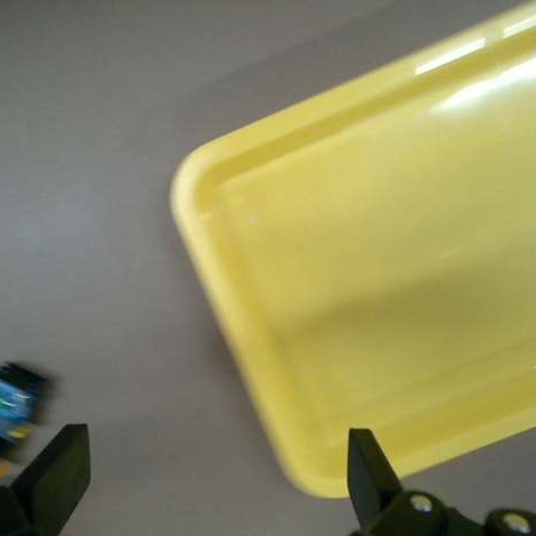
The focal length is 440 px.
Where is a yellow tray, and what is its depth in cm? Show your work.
Position in the image: (399, 238)
Opposite edges: (377, 71), (530, 426)
Apparent size = √((530 − 377)² + (426 − 71)²) = 387 px
Physical size ≈ 26.5 cm
Distance from the camera = focal length × physical size / apparent size = 440 × 26.5 / 387 = 30.1 cm
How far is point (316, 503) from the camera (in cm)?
34.6
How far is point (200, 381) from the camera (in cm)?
33.3
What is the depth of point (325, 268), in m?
0.321
